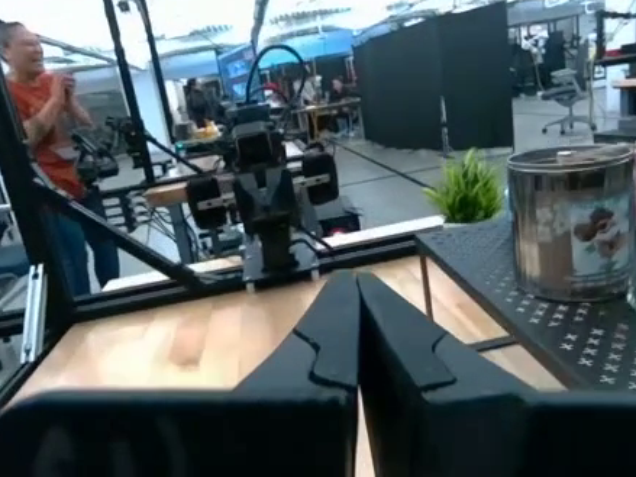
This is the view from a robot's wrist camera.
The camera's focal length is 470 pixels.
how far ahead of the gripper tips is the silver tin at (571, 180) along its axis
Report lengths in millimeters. roughly 176 mm
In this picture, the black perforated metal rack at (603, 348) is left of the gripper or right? right
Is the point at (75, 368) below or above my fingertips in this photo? below
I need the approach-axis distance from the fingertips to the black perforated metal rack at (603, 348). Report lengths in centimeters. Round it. roughly 11 cm
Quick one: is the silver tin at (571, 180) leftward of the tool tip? no
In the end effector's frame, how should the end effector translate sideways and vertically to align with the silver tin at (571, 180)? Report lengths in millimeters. 144 mm right and 24 mm down
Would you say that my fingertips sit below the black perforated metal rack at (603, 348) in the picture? no
